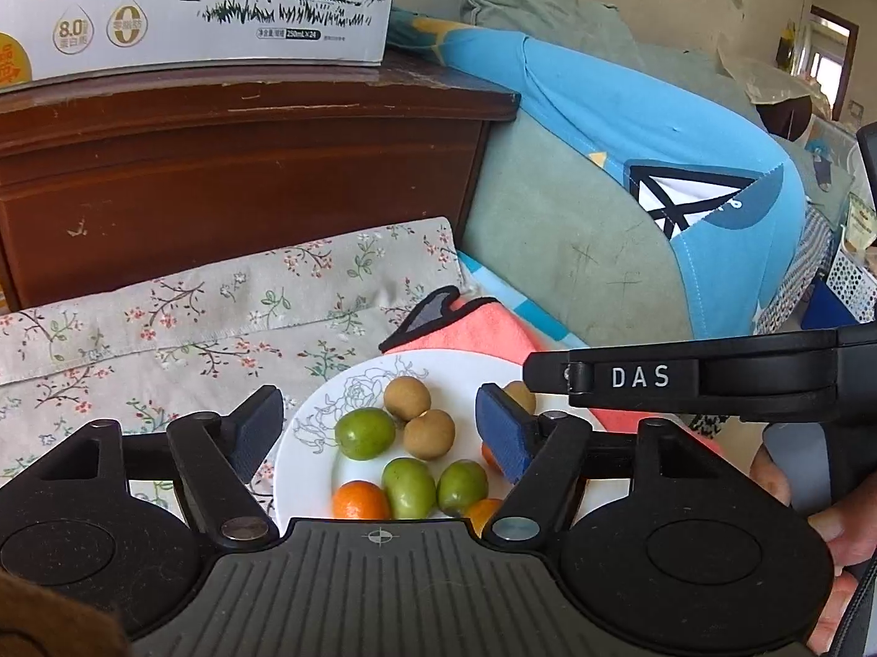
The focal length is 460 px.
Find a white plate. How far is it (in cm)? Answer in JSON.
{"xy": [310, 467], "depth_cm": 23.2}
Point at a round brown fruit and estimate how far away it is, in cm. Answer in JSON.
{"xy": [427, 439], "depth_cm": 24.4}
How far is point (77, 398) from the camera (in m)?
0.25
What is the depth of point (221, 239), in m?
0.34
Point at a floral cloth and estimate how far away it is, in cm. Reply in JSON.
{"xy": [313, 288], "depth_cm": 35.8}
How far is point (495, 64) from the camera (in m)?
0.43
